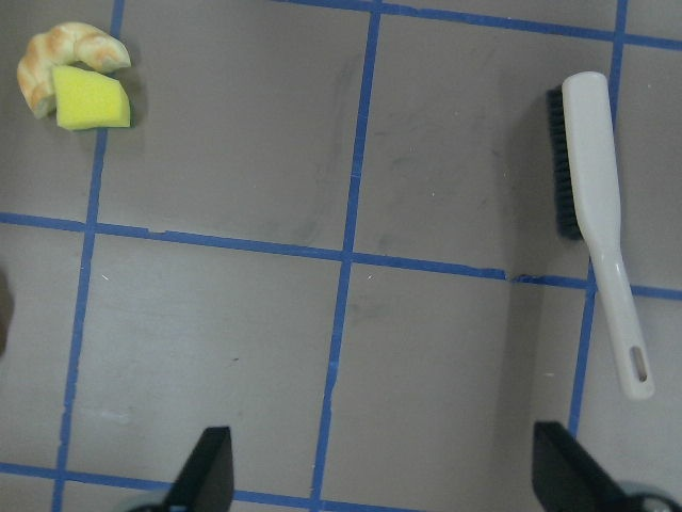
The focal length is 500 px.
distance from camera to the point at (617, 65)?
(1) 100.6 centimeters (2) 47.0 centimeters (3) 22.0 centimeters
2
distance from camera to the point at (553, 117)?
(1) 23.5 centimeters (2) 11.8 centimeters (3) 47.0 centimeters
3
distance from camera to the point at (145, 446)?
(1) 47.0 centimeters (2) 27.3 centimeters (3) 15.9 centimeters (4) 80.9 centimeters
1
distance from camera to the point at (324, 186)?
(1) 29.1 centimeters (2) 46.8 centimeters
2
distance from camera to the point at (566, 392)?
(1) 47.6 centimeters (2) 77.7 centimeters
1
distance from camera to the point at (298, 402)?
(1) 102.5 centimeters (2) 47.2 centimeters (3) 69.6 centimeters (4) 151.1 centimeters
2
